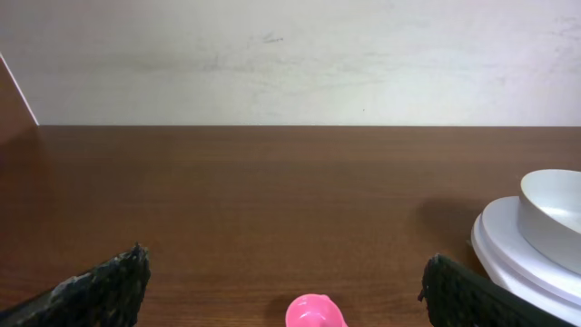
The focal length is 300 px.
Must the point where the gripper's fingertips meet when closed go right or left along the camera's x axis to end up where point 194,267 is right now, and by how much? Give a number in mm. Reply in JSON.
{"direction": "left", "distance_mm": 99}

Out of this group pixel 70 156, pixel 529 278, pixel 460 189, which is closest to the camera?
pixel 529 278

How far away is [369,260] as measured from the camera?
0.314 m

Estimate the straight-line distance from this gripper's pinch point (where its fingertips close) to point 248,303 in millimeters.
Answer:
202

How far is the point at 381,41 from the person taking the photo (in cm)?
54.4

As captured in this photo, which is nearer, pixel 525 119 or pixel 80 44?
pixel 80 44

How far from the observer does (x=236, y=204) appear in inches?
15.58

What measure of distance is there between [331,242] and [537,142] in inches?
19.60

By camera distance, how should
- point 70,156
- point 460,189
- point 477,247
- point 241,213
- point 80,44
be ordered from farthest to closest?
point 80,44 → point 70,156 → point 460,189 → point 241,213 → point 477,247

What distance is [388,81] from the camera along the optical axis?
0.581 m

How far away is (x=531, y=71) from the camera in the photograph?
0.567 meters

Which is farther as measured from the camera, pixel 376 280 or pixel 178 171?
pixel 178 171

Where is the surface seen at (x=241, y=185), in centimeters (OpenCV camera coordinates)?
(-7.4, 3.2, 43.4)

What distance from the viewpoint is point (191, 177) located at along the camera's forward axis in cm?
45.4

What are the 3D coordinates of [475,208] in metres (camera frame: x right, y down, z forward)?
(0.244, 0.059, 0.388)

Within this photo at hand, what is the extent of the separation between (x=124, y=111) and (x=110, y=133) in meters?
0.055

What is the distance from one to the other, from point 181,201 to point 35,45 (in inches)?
17.97

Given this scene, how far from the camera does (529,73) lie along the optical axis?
0.568 metres

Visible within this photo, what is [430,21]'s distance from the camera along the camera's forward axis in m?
0.526

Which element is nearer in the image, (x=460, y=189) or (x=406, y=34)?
(x=460, y=189)

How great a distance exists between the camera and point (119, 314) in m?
0.081

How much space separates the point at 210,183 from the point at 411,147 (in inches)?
14.21

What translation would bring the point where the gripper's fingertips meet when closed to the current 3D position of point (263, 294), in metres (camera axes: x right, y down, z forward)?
(-0.025, 0.090, 0.183)

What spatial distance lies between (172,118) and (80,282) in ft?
1.982

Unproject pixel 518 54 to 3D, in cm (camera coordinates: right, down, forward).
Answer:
(43.0, -20.8, 55.1)

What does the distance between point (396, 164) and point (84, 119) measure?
639mm

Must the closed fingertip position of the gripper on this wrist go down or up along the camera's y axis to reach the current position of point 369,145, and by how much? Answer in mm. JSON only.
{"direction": "up", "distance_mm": 67}
